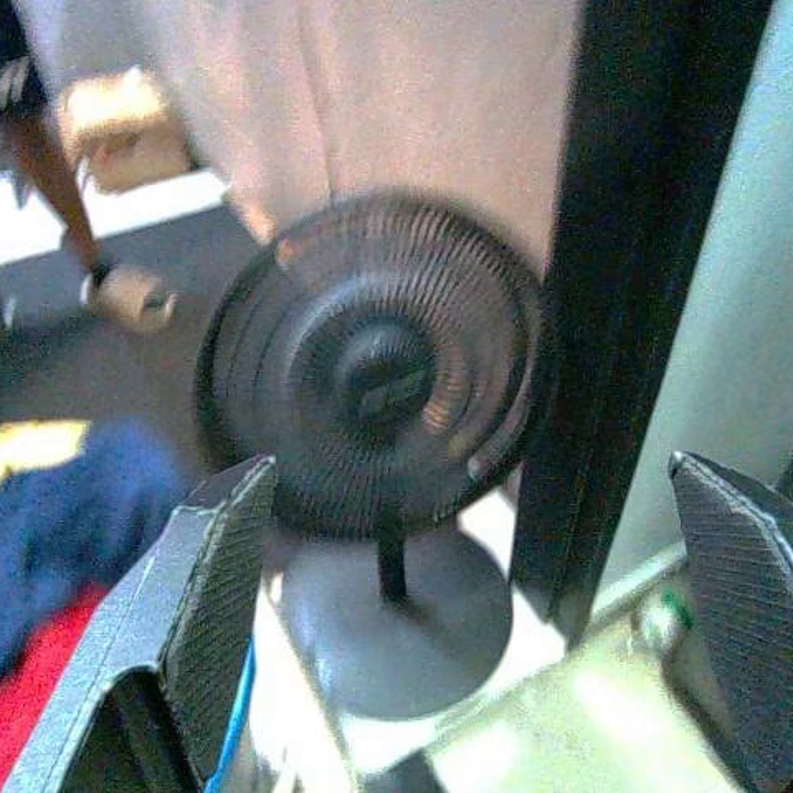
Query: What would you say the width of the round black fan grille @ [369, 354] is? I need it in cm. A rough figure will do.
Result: roughly 29 centimetres
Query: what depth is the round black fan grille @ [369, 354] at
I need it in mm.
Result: roughly 541 millimetres
